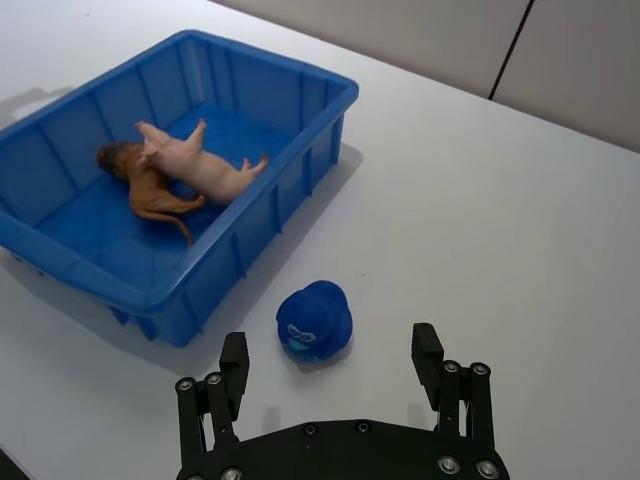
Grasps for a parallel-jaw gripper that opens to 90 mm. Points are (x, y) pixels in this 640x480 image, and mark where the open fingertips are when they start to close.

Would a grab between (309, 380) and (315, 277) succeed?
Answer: Yes

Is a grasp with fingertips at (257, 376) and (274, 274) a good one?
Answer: No

